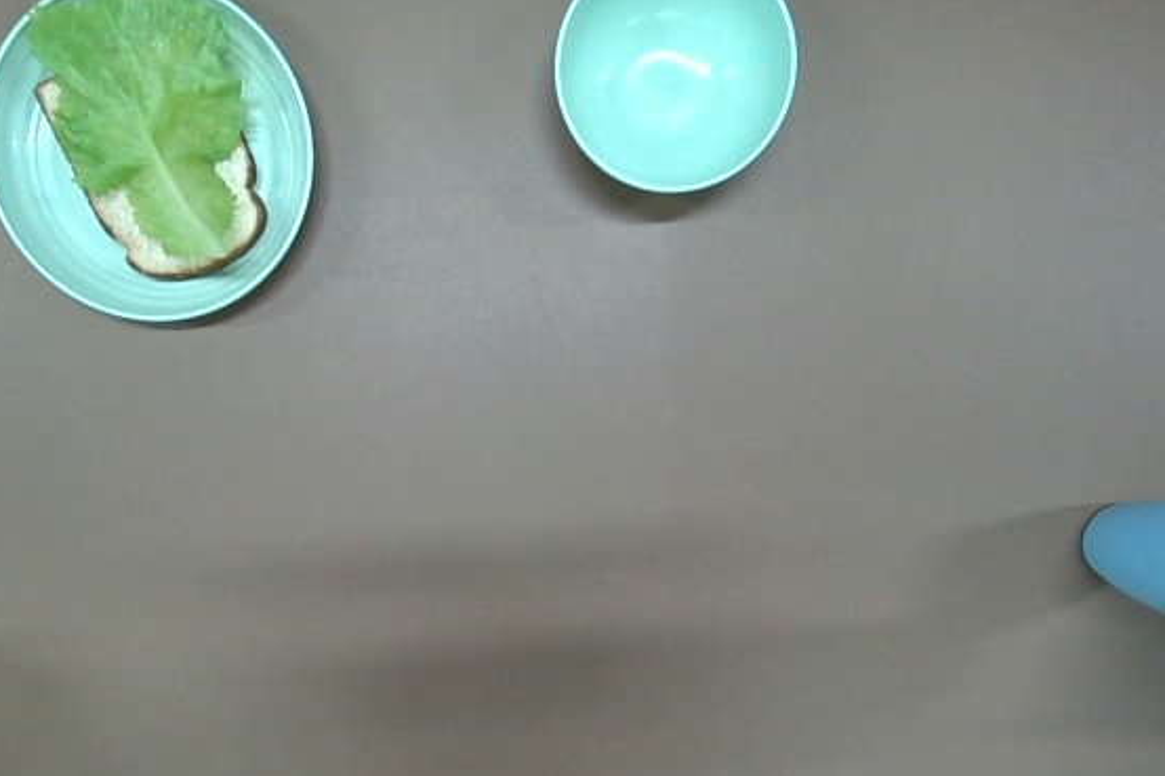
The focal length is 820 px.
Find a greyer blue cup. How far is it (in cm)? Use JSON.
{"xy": [1126, 537], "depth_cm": 51.4}
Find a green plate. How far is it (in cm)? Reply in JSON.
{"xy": [51, 221], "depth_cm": 50.2}
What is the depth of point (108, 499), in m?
0.546
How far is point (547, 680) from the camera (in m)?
0.569
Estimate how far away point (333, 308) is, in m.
0.526
